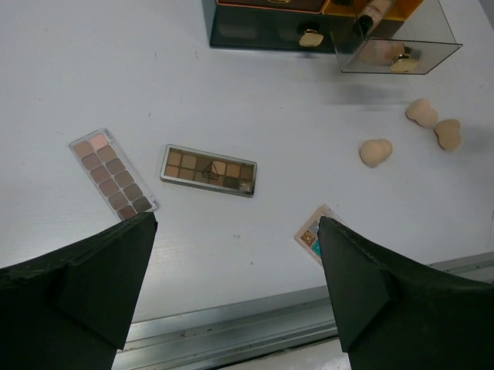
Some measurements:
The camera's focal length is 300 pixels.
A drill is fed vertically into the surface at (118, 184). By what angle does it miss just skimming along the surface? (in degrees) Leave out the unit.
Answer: 89
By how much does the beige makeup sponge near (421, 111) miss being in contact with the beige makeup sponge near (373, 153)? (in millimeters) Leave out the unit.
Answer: 102
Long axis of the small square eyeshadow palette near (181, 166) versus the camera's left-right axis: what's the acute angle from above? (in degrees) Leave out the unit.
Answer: 6
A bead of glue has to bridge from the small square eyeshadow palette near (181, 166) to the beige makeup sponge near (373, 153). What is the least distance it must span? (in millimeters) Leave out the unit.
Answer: 178
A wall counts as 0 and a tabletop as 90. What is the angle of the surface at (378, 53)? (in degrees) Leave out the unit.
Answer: 4
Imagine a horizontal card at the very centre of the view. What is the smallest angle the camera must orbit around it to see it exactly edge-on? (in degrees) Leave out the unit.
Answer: 66
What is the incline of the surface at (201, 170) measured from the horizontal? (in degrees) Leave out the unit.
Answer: 1
